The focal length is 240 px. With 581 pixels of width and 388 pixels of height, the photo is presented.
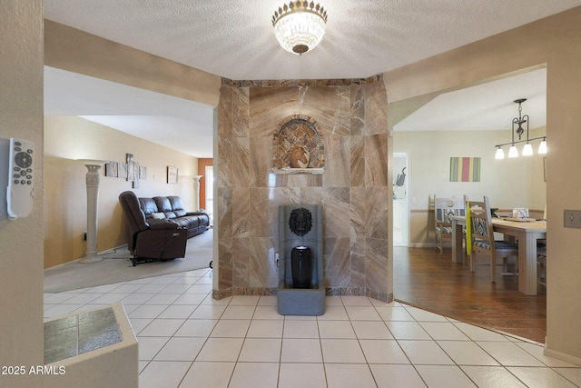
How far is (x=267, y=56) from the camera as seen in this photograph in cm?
224

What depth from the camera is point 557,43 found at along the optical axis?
169 cm

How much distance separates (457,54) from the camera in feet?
6.99

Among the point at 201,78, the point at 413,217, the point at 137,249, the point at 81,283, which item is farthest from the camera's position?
the point at 413,217

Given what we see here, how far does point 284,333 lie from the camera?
2.03 metres

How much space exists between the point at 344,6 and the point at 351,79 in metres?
1.13

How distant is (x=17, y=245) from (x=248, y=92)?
2493 mm

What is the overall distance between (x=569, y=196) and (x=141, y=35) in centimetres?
343

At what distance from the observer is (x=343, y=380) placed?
5.01 feet

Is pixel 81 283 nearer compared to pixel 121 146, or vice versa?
pixel 81 283

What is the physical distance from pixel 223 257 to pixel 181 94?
1.78 meters

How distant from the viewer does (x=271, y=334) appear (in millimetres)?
2002

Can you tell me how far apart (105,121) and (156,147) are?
6.78 ft

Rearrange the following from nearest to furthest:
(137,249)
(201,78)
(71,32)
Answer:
1. (71,32)
2. (201,78)
3. (137,249)

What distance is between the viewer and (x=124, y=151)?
5.32m

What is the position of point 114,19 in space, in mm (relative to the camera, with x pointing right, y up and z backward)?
(-1312, 1302, -1795)

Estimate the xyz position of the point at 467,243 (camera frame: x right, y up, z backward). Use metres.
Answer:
(2.68, -0.75, -3.62)

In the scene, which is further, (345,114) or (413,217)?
(413,217)

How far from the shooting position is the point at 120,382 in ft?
2.78

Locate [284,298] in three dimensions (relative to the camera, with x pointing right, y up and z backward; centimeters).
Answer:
(-6, -101, -233)

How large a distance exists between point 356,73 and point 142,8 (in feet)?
6.41

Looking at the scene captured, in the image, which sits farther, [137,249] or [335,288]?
[137,249]

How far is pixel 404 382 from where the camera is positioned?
1517 millimetres
